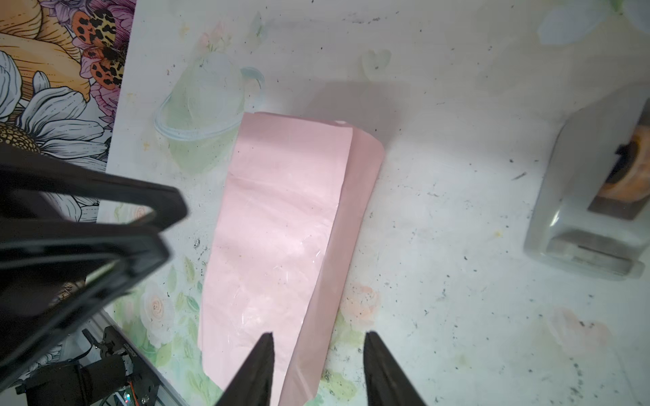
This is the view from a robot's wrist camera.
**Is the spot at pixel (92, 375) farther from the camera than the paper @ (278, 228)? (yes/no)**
yes

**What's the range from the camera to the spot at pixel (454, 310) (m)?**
0.217 m

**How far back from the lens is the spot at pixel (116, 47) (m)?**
0.546 m

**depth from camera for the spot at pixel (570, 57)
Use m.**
0.188 m

